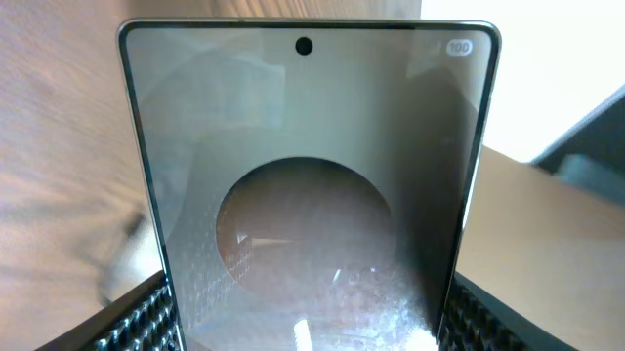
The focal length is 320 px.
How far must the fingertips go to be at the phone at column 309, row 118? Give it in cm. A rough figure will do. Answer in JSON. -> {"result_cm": 5}
